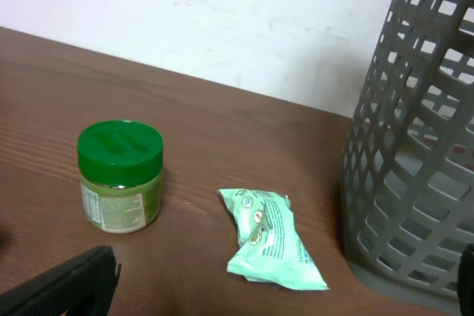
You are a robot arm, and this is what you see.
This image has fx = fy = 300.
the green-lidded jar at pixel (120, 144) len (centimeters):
9.8
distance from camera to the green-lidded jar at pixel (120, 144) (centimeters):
24.3
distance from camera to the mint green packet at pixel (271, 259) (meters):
0.241
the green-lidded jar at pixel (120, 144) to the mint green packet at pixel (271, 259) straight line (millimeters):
154
